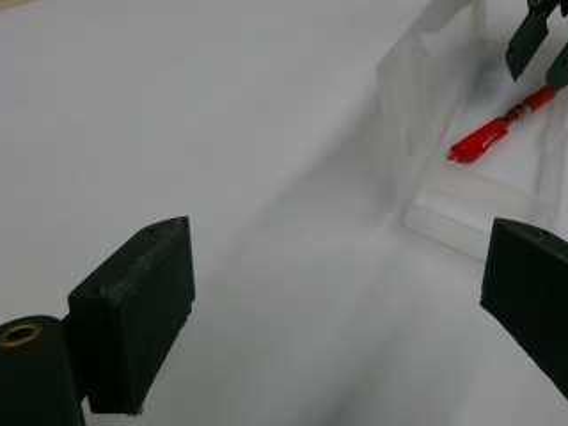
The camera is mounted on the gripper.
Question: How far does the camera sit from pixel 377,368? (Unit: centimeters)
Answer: 16.4 centimetres

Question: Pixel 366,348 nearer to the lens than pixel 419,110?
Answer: yes

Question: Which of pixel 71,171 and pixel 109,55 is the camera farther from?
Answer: pixel 109,55

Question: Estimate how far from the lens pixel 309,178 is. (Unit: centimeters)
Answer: 23.3 centimetres

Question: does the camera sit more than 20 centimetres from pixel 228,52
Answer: yes

